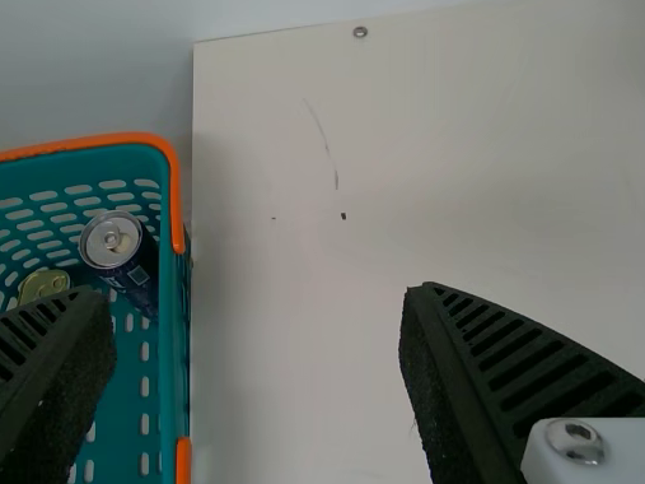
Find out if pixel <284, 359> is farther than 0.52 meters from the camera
nope
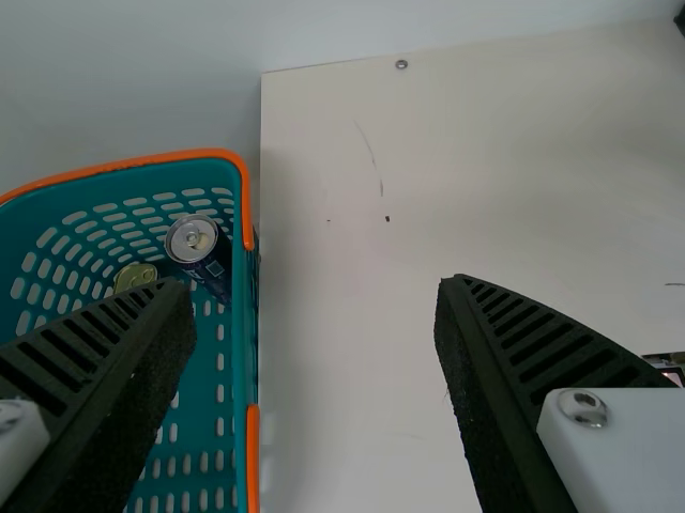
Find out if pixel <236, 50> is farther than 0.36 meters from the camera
yep
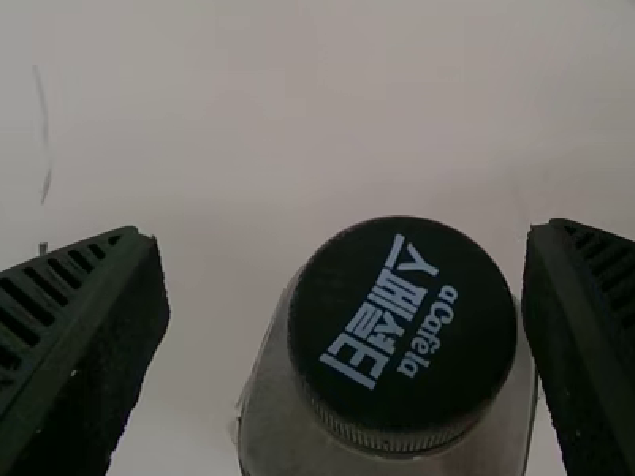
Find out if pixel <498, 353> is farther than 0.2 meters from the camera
nope
